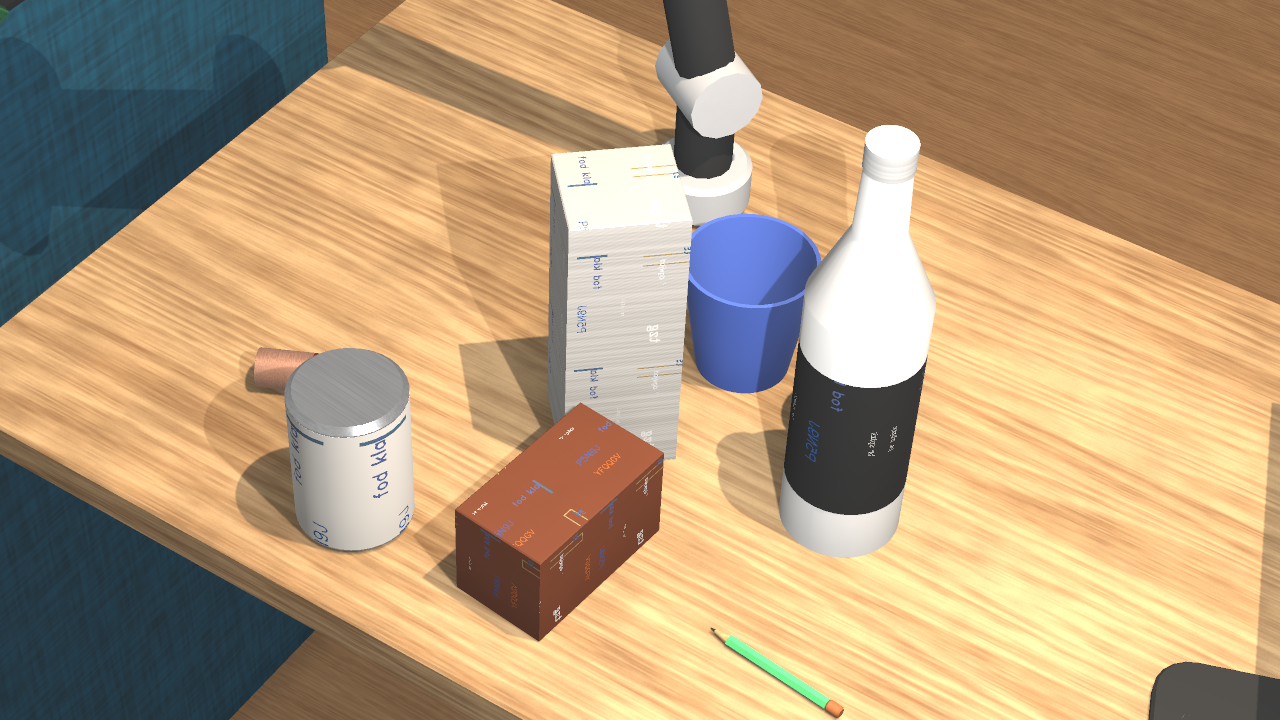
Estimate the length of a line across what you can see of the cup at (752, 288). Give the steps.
Actual size ≈ 11.7 cm
Endpoints: (745, 392), (758, 215)
Size in the image = √((758 - 745)² + (392 - 215)²) = 177 px
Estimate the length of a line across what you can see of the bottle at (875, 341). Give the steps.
Actual size ≈ 7.4 cm
Endpoints: (800, 333), (928, 348)
Size in the image = √((928 - 800)² + (348 - 333)²) = 129 px
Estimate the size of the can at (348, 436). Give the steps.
Actual size ≈ 12.6 cm
Endpoints: (344, 348), (354, 550)
Size in the image = √((354 - 344)² + (550 - 348)²) = 202 px
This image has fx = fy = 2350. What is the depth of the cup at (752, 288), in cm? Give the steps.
Depth = focal length × actual size / size in the image = 2350 × 11.7 / 177 = 155.3 cm
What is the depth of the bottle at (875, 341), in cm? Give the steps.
Depth = focal length × actual size / size in the image = 2350 × 7.4 / 129 = 134.8 cm
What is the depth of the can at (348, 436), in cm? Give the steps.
Depth = focal length × actual size / size in the image = 2350 × 12.6 / 202 = 146.6 cm
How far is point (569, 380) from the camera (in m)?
1.446
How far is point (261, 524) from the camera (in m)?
1.462
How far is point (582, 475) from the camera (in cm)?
140.3
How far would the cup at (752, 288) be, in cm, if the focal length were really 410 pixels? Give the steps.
Depth = focal length × actual size / size in the image = 410 × 11.7 / 177 = 27.1 cm
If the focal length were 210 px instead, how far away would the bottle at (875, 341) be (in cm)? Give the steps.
Depth = focal length × actual size / size in the image = 210 × 7.4 / 129 = 12.0 cm
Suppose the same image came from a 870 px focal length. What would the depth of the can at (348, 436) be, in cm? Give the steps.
Depth = focal length × actual size / size in the image = 870 × 12.6 / 202 = 54.3 cm
